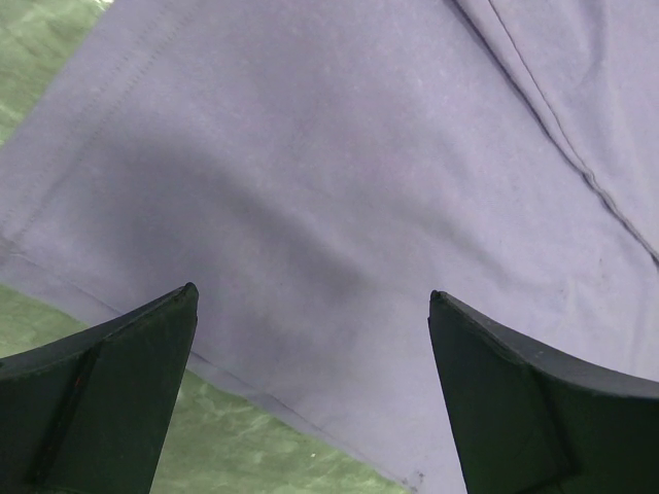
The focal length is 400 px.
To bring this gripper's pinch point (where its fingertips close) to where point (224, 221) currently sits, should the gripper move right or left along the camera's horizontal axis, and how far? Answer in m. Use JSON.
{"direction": "left", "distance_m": 0.039}

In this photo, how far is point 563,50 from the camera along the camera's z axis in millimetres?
221

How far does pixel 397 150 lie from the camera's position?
0.655 ft

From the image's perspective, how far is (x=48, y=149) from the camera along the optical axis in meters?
0.144

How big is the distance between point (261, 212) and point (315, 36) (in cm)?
7.8

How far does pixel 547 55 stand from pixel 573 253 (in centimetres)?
13.3

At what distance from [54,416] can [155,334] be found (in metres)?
0.042

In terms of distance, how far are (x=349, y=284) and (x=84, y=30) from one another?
153 millimetres

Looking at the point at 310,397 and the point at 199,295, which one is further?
the point at 310,397

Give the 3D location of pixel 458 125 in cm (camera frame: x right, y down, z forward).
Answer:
(6.8, -6.5, 20.9)

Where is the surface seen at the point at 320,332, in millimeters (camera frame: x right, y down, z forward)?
(-4, 44, 214)

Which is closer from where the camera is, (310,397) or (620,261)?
(310,397)

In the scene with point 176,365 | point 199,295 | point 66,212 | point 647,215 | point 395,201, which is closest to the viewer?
point 176,365

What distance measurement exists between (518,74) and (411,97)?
67mm

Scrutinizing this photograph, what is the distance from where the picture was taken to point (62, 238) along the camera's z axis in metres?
0.154

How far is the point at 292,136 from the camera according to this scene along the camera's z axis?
0.581 ft

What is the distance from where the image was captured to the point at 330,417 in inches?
9.22

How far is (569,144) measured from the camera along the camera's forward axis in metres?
0.242

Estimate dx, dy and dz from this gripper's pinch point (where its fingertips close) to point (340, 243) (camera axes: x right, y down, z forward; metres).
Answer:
(0.012, -0.021, 0.053)

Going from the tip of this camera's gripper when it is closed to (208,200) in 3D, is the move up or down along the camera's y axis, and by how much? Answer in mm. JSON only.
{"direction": "up", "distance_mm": 39}

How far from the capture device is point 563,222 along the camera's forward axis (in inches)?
10.33

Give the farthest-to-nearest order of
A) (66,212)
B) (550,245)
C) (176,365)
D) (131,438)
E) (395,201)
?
(550,245) > (395,201) > (66,212) > (176,365) > (131,438)

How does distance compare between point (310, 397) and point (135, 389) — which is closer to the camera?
point (135, 389)

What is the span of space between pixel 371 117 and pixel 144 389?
0.146m

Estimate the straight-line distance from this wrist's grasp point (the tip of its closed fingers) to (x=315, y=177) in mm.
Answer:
63

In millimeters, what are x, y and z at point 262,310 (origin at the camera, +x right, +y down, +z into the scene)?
(-32, 30, 197)

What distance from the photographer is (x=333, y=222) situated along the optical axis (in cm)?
19.7
